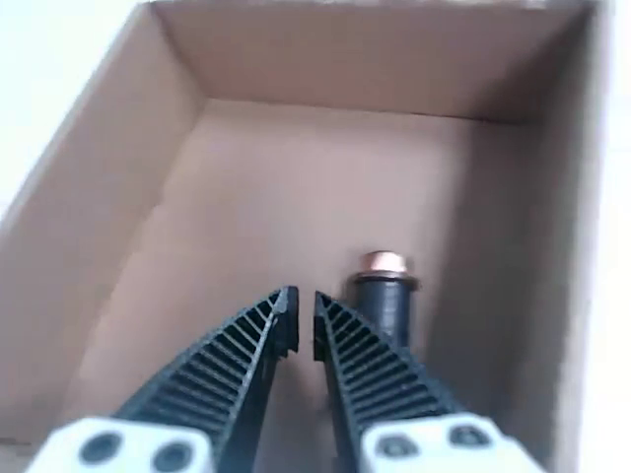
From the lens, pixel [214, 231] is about 0.184 m away.
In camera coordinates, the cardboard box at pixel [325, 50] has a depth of 0.169 m.
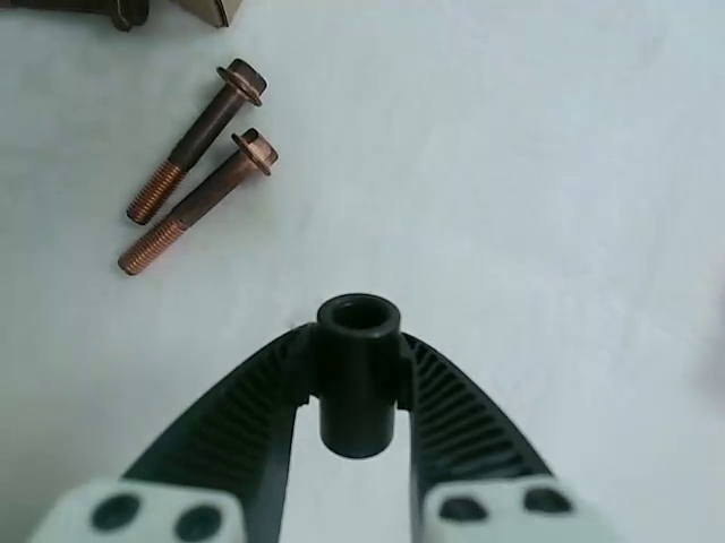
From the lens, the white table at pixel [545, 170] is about 0.219 m away.
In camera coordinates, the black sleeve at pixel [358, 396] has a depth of 0.125 m.
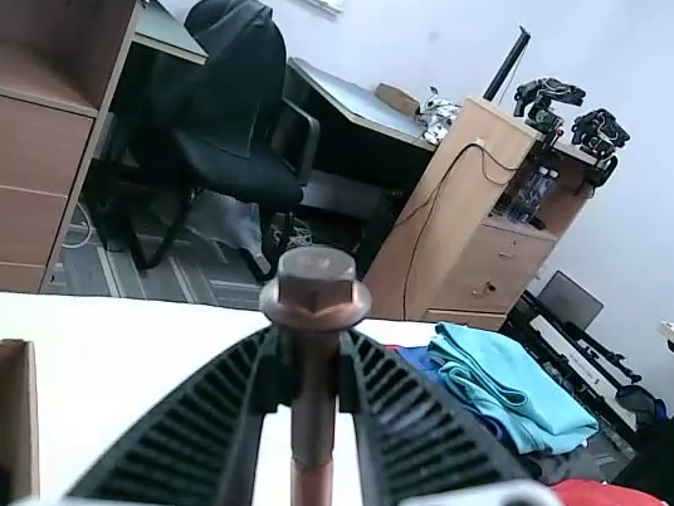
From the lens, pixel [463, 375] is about 0.586 m away.
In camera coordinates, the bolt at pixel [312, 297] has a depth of 0.117 m.
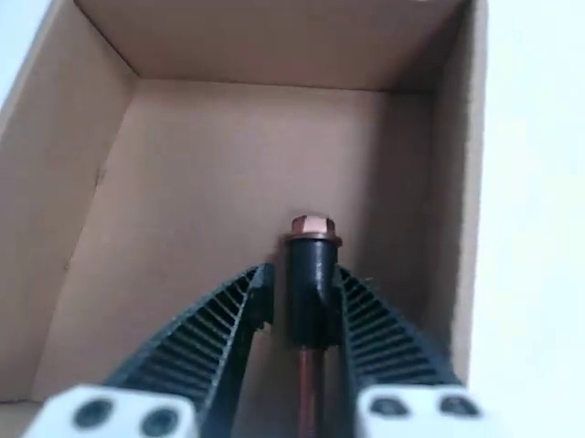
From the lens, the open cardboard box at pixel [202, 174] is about 0.187 m away.
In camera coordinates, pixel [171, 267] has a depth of 0.175 m.
